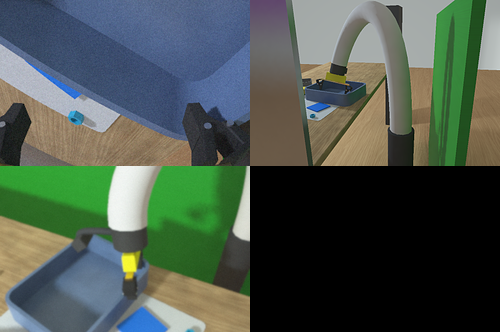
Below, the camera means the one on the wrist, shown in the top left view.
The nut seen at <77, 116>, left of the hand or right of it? From the hand's current position, the nut seen at <77, 116> is to the left.
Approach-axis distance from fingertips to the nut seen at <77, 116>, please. For the fingertips to be even with the nut seen at <77, 116>, the arm must advance 9.1cm.
